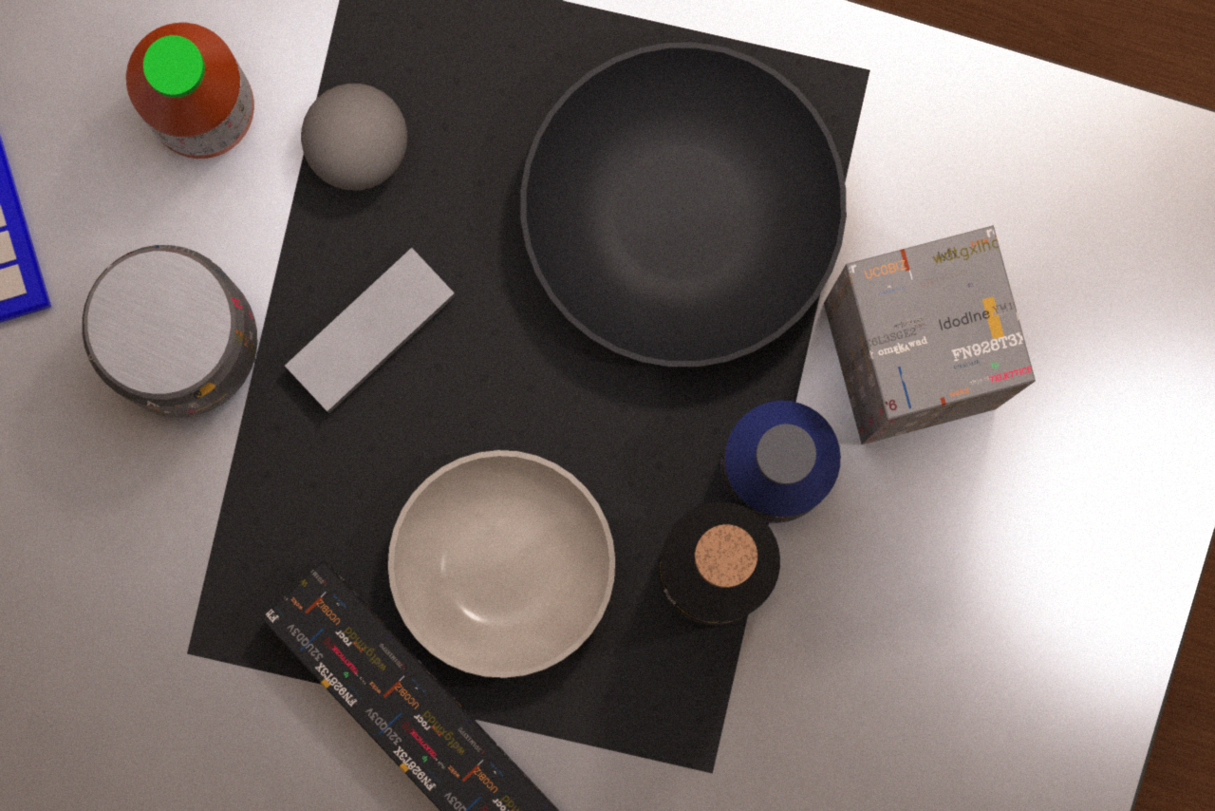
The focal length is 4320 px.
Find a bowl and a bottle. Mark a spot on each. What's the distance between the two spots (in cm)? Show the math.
Bowl: at (683, 204), depth ≈ 232.1 cm
Bottle: at (190, 90), depth ≈ 218.1 cm
Gap across the image ≈ 25.7 cm
Depth gap = 232.1 - 218.1 = 14.0 cm
Straight-line distance = sqrt(gap across the image^2 + depth gap^2) = sqrt(25.7^2 + 14.0^2) = 29.3 cm
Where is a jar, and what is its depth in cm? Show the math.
Location: (169, 330)
Opposite edges: (112, 388), (226, 275)
Size in the image = sqrt((226 - 112)^2 + (388 - 275)^2) = 161 px
Actual size ≈ 8.2 cm
Depth = focal length * actual size / size in the image = 4320 * 8.2 / 161 = 220.0 cm
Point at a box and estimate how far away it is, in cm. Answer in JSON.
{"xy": [927, 334], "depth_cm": 210.6}
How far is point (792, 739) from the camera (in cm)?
230.7
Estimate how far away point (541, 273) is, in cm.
227.9
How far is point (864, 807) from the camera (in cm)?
230.5
